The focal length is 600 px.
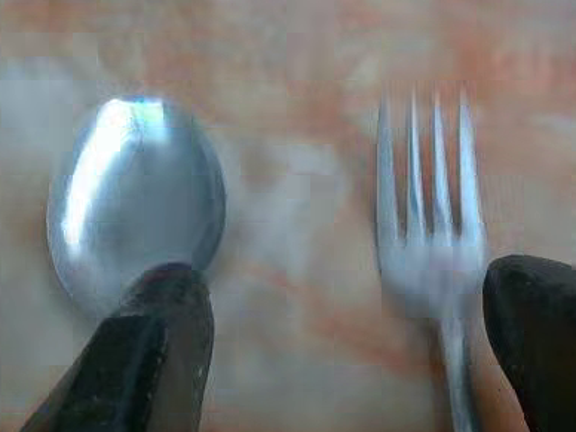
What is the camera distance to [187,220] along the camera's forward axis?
13.1 cm

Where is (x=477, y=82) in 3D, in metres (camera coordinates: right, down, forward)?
(0.054, -0.038, 0.174)

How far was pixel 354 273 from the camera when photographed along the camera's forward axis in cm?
12.8

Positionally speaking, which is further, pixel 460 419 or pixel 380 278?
pixel 380 278

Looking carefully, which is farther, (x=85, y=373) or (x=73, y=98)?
(x=73, y=98)

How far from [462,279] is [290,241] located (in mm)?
38

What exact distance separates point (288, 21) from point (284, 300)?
0.388 feet

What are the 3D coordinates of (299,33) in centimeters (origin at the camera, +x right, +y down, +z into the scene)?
(0.4, -6.0, 20.1)

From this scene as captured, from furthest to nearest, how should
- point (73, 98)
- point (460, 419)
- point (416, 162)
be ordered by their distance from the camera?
point (73, 98) > point (416, 162) > point (460, 419)

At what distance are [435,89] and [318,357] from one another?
3.64 inches

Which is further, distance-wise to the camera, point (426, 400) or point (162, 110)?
point (162, 110)

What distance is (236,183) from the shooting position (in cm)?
15.0

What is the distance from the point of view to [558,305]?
0.261ft

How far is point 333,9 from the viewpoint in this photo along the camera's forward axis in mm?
212

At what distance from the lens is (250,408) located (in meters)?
0.109

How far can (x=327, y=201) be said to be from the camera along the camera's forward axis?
143 mm

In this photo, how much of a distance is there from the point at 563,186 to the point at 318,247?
60 millimetres

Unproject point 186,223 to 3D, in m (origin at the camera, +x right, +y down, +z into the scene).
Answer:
(-0.022, 0.002, 0.130)

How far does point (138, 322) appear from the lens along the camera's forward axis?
3.06 inches

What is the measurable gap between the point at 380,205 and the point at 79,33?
135 millimetres

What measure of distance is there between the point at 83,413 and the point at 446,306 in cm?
7.8

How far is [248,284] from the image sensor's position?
0.420 ft

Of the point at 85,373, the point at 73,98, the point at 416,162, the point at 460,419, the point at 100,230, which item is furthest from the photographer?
the point at 73,98
